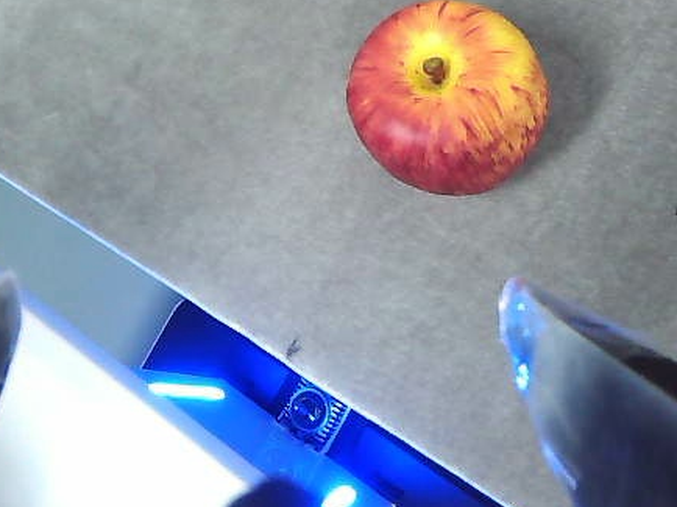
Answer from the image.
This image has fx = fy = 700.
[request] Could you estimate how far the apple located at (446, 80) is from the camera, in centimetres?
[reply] 25.1 centimetres
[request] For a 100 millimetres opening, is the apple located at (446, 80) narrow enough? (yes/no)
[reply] yes
